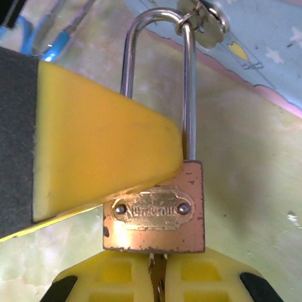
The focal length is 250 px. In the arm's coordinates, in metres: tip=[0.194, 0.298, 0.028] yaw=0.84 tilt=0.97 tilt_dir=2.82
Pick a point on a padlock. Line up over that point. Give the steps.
Padlock: at (152, 213)
Where the gripper would land: (158, 247)
Offset right in the picture ~ 0.014 m, after correcting for the viewing angle (in raw pixels, the point is left of the landing spot)
Offset up in the picture ~ 0.007 m
Picture right, in the arm's axes = (cos(yaw), sin(yaw)) = (cos(0.84), sin(0.84)) = (0.667, 0.745)
Picture up, in the arm's axes = (-sin(yaw), cos(yaw)) = (-0.745, 0.667)
Move = offset right * picture right + offset up * picture up = 0.014 * (0.667, 0.745) + 0.007 * (-0.745, 0.667) = (0.004, 0.015) m
Target = tip + move = (0.194, 0.298) + (0.004, 0.015) = (0.198, 0.313) m
Distance to move = sqrt(0.004**2 + 0.015**2) = 0.016 m
Lined up before the move (within 0.02 m)? 0.016 < 0.02, so yes
